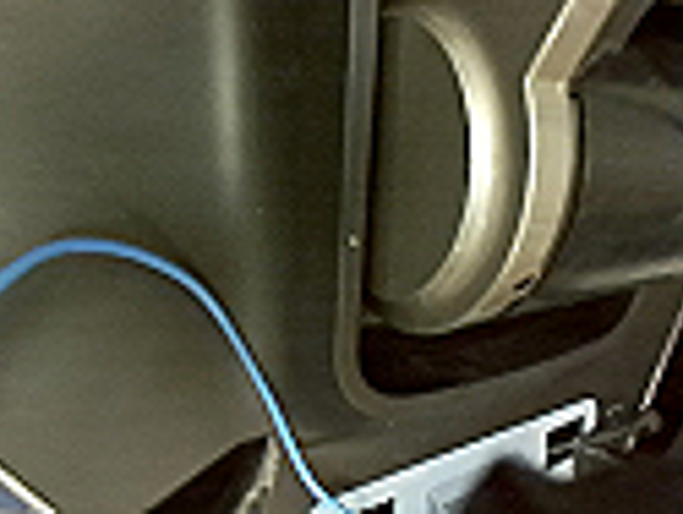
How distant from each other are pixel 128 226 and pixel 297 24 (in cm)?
9.2

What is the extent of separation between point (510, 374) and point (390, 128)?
5.77 inches

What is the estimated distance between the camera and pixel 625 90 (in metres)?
0.15

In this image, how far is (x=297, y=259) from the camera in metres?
0.19

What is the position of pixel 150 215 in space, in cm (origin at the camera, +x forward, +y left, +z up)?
(17.5, 6.9, 1.5)

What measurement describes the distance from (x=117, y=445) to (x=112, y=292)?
2.30 inches

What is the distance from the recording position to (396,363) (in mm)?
240

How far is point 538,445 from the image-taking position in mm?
303

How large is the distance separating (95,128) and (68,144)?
0.01 m

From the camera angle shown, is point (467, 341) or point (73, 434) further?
point (467, 341)

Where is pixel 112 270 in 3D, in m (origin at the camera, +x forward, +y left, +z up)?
(0.169, 0.080, -0.005)

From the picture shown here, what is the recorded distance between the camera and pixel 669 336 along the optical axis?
14.44 inches

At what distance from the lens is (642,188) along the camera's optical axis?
158 mm

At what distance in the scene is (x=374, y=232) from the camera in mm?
186

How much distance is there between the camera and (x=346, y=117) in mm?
167
